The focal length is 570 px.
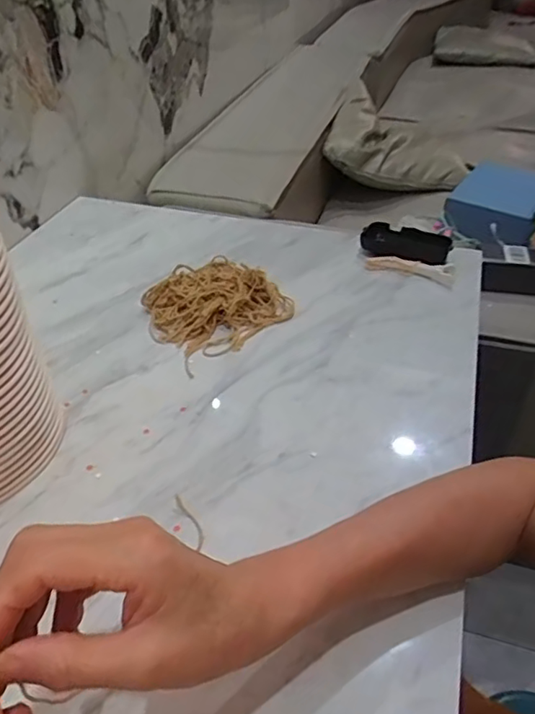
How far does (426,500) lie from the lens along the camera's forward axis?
1.216ft

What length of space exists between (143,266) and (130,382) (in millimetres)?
219

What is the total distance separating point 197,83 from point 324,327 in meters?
0.838

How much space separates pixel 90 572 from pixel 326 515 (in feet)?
0.779

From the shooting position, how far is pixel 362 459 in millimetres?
485

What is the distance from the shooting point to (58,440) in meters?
0.496

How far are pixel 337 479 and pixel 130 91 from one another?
791 millimetres

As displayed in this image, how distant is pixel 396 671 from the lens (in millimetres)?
355

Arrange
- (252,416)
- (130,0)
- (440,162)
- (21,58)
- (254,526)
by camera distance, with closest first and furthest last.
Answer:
1. (254,526)
2. (252,416)
3. (21,58)
4. (130,0)
5. (440,162)

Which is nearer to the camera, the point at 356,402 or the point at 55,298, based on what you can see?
the point at 356,402

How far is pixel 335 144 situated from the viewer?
1.336m

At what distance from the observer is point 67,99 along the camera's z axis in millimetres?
818

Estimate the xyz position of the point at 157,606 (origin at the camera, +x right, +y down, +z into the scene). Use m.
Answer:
(-0.048, 0.110, 0.250)

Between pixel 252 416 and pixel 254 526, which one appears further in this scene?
pixel 252 416

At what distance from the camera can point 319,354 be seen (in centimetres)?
58.6

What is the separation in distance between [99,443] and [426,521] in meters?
0.288

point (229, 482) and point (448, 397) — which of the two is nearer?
point (229, 482)

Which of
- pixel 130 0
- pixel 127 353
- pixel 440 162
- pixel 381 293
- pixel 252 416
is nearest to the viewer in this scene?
pixel 252 416

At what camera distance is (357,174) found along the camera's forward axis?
1.325 meters

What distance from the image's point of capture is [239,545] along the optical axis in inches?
16.70

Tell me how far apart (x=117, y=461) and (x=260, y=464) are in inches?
4.80

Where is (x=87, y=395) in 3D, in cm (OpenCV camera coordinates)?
(-17.3, 3.7, 54.7)

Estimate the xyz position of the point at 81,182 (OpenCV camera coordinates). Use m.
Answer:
(-0.293, -0.275, 0.899)
